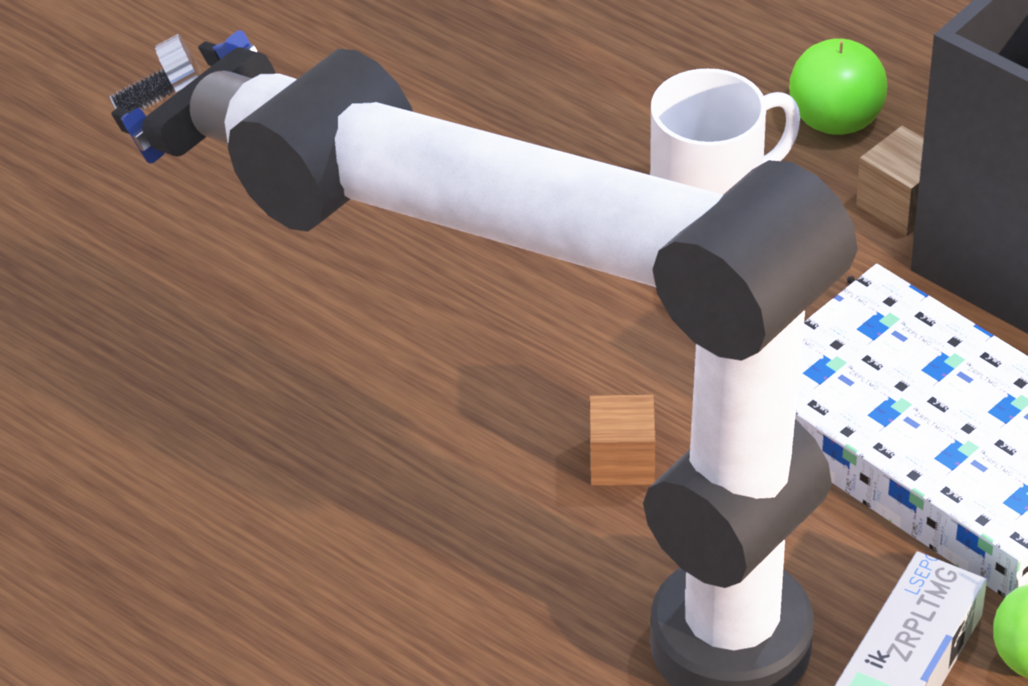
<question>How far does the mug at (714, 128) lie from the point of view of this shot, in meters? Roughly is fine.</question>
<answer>2.2m</answer>
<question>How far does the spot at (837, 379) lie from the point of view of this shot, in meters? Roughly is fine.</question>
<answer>2.0m</answer>
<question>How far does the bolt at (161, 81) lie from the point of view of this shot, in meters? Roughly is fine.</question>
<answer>2.0m</answer>
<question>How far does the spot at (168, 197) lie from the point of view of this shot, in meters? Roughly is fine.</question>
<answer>2.3m</answer>
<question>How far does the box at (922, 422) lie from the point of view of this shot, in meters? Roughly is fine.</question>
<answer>2.0m</answer>
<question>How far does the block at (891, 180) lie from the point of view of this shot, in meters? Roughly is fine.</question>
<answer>2.2m</answer>
